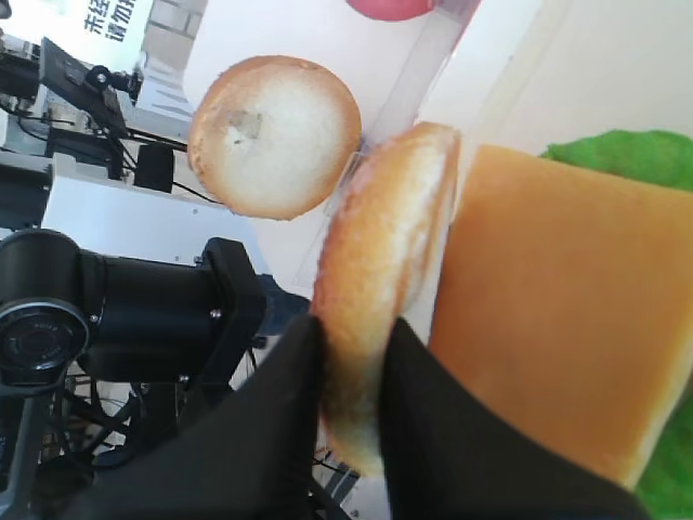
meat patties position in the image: No meat patties in view
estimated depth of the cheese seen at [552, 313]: 14 centimeters
